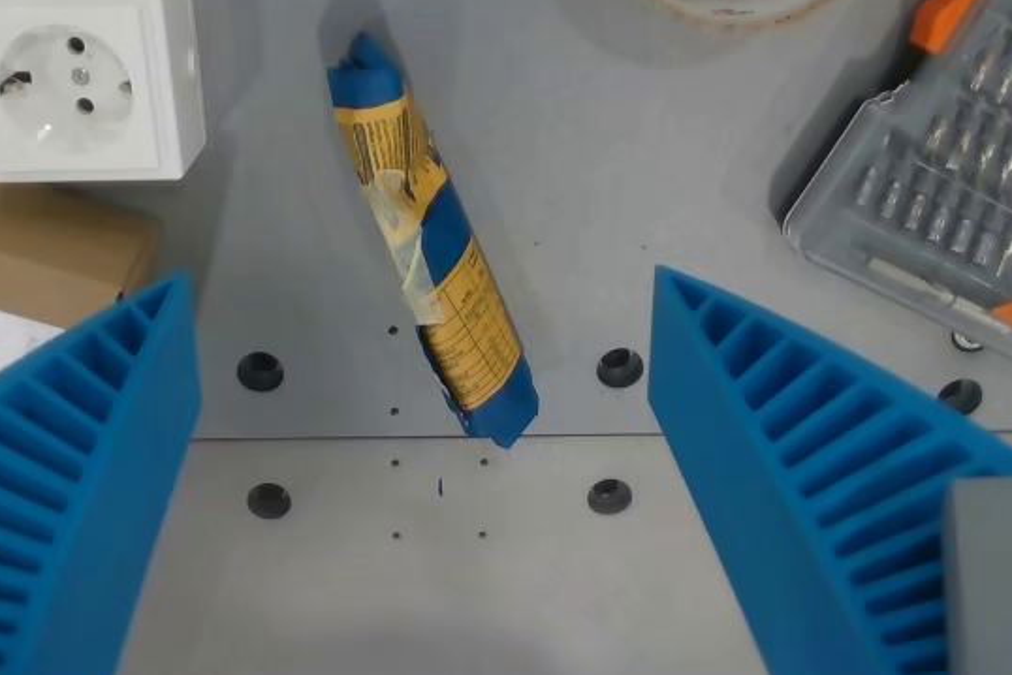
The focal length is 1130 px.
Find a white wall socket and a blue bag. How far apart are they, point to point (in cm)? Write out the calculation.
White wall socket: pixel (83, 68), depth ≈ 35.9 cm
Blue bag: pixel (427, 243), depth ≈ 38.2 cm
Offset in the image plane ≈ 12.1 cm
Depth offset = 38.2 − 35.9 = 2.3 cm
Distance = √(offset in the image plane² + depth offset²) = √(12.1² + 2.3²) = 12.3 cm
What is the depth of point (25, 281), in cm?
35.8
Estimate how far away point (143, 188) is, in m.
0.407
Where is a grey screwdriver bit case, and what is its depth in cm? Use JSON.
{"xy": [922, 177], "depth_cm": 39.1}
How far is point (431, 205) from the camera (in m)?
0.390
